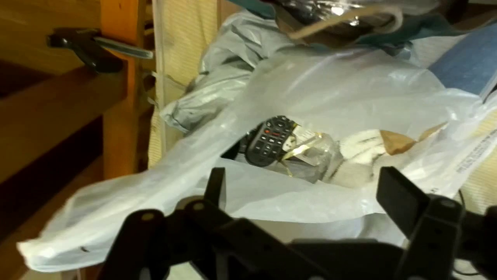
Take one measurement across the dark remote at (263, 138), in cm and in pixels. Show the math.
Actual size ≈ 4.6 cm
Opposite edges: (252, 134), (282, 145)
Size in pixels = √((282 - 252)² + (145 - 134)²) = 32 px
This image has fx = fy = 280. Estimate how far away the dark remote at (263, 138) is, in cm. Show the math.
Distance from the camera = focal length · actual size / size in pixels = 280 · 4.6 / 32 = 40.2 cm
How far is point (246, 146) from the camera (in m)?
0.43
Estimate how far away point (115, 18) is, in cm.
48.1
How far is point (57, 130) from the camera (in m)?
0.42
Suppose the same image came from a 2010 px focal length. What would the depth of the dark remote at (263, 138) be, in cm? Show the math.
Distance from the camera = focal length · actual size / size in pixels = 2010 · 4.6 / 32 = 288.9 cm
